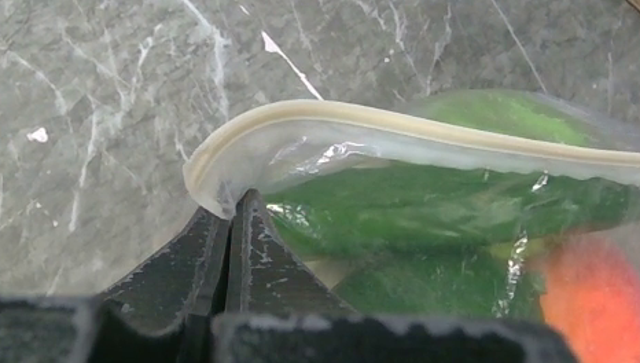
[request] which of the spot at (x=76, y=118) and the spot at (x=578, y=217) does the camera see from farther away
Options: the spot at (x=76, y=118) | the spot at (x=578, y=217)
[reply] the spot at (x=76, y=118)
[request] Which object has the greater depth, the spot at (x=92, y=266) or the spot at (x=477, y=37)?
Options: the spot at (x=92, y=266) | the spot at (x=477, y=37)
[reply] the spot at (x=477, y=37)
[request] quick check: the spot at (x=36, y=46) or the spot at (x=370, y=201) closer to cam?
Options: the spot at (x=36, y=46) | the spot at (x=370, y=201)
[reply] the spot at (x=370, y=201)
